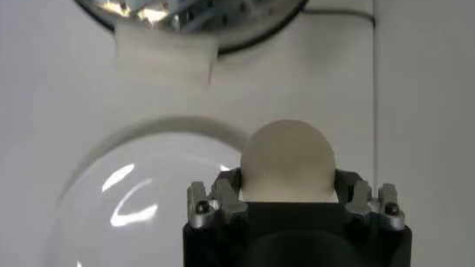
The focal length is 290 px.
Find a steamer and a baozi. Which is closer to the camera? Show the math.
Steamer: pixel (179, 10), depth ≈ 30.5 cm
Baozi: pixel (286, 160), depth ≈ 21.4 cm
Comparison: 21.4 < 30.5
Closer to the camera: baozi
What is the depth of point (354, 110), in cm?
48.5
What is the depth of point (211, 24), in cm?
30.9
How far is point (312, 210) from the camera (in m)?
0.156
